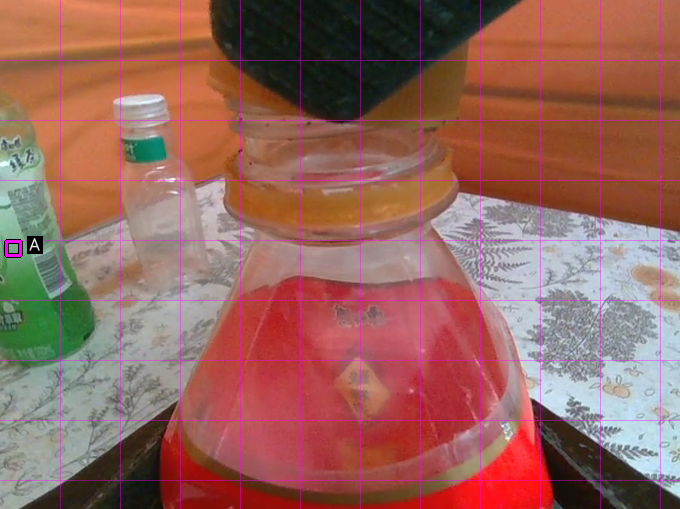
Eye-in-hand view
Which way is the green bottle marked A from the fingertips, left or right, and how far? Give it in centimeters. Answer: 21.5 centimeters left
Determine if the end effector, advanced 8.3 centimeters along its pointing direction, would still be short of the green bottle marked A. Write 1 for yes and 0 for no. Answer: 1
